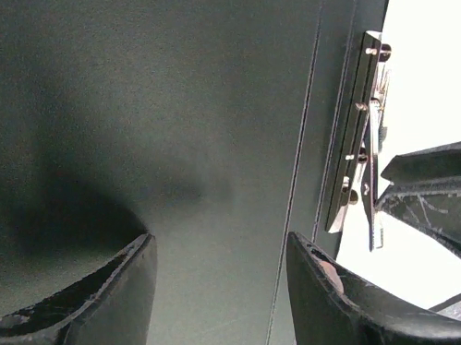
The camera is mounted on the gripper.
Is the clip near (357, 147) beyond where the jaws end up after a 10 cm advance along their pointing direction?
No.

what sideways move puts the gripper in line with the clip near (357, 147), in cm?
right 6.7

